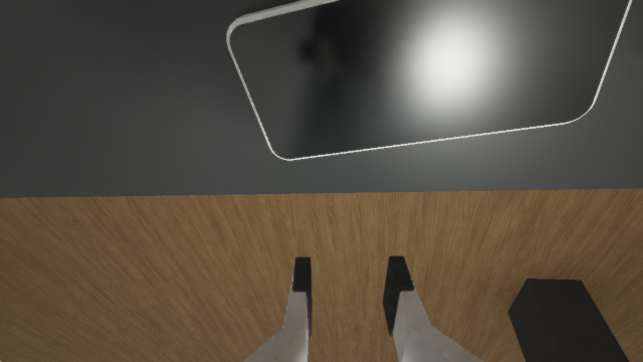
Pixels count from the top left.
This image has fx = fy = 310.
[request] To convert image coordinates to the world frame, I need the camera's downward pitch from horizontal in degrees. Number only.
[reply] 48
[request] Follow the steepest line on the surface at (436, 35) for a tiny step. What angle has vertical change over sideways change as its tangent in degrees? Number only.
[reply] 0
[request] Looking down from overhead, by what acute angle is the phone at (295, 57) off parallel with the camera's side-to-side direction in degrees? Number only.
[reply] 13
